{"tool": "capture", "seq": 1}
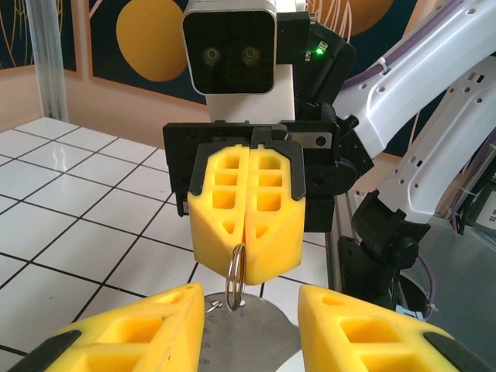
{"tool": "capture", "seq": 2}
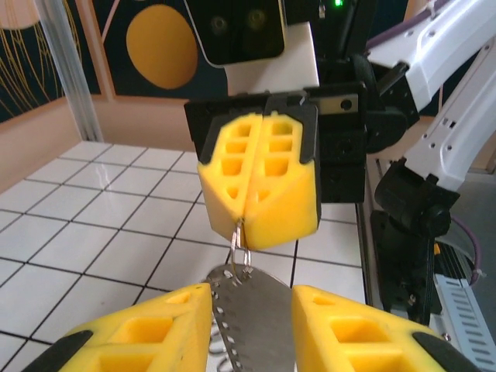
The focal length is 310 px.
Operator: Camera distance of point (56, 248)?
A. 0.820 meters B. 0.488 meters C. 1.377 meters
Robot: B
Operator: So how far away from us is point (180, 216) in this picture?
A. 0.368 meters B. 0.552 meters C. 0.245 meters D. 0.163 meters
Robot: B
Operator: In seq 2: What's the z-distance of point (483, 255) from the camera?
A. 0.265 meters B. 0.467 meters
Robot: B
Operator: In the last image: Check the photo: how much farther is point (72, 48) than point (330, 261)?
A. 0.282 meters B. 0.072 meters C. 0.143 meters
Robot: A
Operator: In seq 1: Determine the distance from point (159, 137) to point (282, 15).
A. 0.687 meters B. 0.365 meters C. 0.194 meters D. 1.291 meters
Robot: A
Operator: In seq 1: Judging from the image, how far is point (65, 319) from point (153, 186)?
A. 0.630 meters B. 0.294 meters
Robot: B
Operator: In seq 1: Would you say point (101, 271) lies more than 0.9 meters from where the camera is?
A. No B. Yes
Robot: A
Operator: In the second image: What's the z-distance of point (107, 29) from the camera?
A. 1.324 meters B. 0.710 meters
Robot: B
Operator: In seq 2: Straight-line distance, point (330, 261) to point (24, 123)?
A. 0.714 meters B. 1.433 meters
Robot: A
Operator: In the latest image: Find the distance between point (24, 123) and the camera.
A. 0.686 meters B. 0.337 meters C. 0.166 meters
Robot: A
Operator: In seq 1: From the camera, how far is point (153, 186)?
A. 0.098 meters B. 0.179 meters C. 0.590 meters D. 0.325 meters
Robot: C
